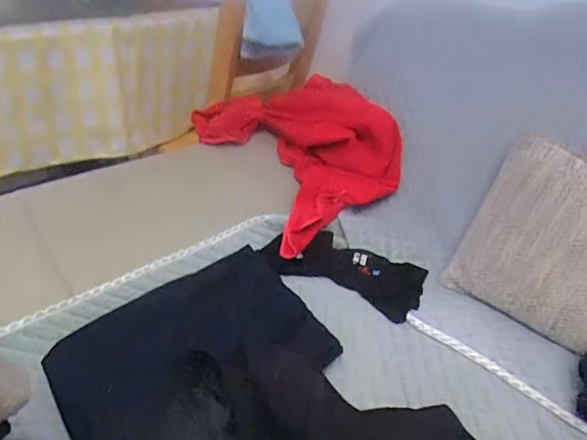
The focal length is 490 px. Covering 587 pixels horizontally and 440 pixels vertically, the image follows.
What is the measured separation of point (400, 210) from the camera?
4.098 ft

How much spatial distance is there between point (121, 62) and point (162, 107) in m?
0.176

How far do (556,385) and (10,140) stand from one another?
1200 millimetres

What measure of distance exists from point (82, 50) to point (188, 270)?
638 mm

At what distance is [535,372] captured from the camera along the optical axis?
73.2 cm

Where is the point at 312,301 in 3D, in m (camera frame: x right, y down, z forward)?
(0.032, 0.135, 0.799)

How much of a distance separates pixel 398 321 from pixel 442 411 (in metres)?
0.233

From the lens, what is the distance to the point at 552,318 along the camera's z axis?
78.3 centimetres

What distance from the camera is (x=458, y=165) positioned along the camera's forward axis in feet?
3.778

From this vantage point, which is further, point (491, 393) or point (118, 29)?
point (118, 29)

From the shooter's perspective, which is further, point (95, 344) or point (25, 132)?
point (25, 132)

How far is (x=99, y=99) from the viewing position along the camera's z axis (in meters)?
1.226

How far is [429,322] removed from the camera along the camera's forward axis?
82.4cm

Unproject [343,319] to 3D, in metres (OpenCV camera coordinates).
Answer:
(0.082, 0.163, 0.793)

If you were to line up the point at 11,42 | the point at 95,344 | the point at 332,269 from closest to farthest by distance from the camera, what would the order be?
the point at 95,344 < the point at 332,269 < the point at 11,42

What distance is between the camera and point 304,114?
117.2cm

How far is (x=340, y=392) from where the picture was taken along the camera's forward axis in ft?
2.162

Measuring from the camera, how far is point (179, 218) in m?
1.353

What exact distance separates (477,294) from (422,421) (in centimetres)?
35.1

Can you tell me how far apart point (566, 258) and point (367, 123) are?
48.1cm

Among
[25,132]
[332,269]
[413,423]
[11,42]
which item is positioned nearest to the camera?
[413,423]

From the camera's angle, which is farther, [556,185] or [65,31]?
[65,31]

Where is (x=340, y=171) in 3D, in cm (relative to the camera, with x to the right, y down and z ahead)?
(10.8, -11.1, 111.1)
